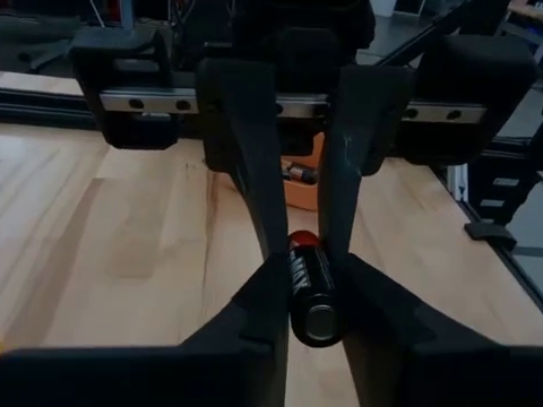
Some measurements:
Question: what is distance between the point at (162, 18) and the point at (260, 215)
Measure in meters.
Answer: 3.631 m

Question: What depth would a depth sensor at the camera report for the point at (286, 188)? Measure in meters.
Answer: 0.423 m

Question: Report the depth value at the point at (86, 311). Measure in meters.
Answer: 0.294 m

